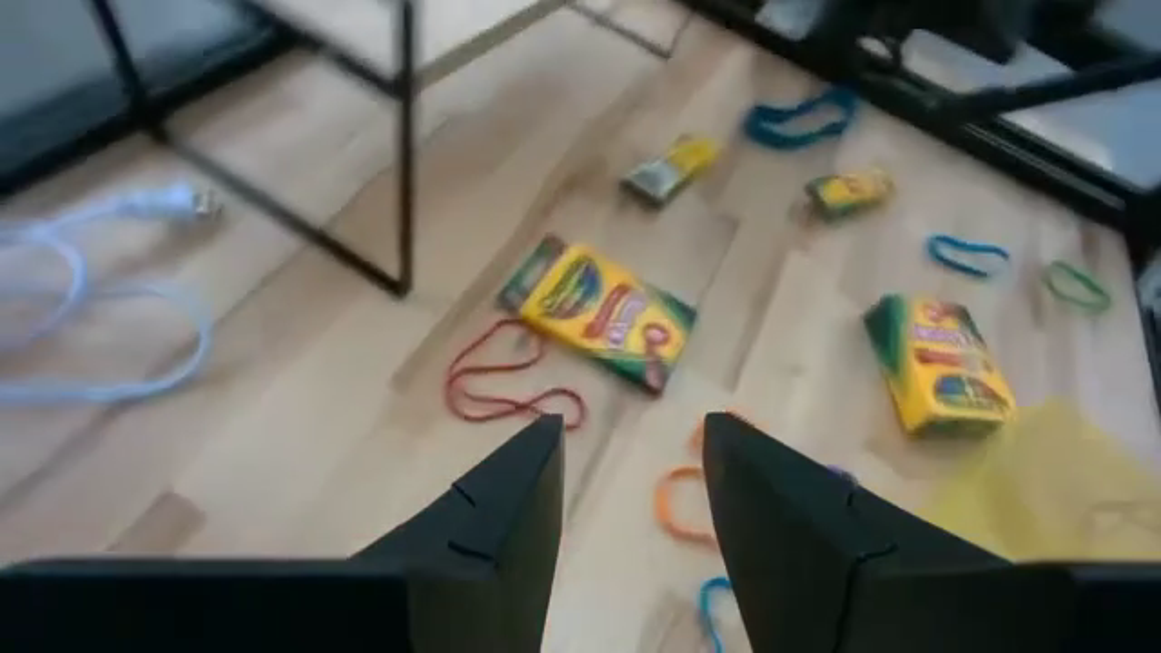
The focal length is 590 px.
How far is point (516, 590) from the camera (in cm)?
6.4
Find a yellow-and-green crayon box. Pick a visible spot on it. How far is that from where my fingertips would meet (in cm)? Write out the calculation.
Where the fingertips would meet: at (640, 435), depth ~ 11.0 cm
Yellow-and-green crayon box: at (946, 380), depth ~ 38.5 cm
Ahead = object depth - fingertip depth = 38.5 - 11.0 = 27.5 cm
Right of the fingertips ~ 22.8 cm
Down from the fingertips ~ 1.2 cm
Total distance = sqrt(ahead**2 + right**2 + down**2) = sqrt(27.5**2 + 22.8**2 + 1.2**2) = 35.7 cm
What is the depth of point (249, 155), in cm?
38.0
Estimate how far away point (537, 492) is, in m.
0.07
